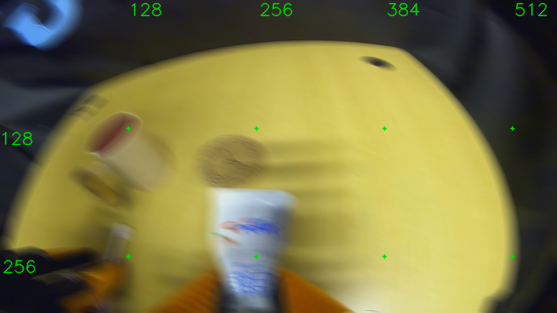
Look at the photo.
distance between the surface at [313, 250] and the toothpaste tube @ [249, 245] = 10.4 cm.
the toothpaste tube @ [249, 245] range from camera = 11.6 cm.
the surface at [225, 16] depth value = 42.3 cm.
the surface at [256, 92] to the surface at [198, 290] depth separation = 28.2 cm.
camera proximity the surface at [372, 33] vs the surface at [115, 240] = The surface at [115, 240].
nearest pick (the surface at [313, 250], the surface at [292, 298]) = The surface at [292, 298].
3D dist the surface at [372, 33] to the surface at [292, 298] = 64.1 cm.
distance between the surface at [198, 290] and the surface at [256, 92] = 35.7 cm.
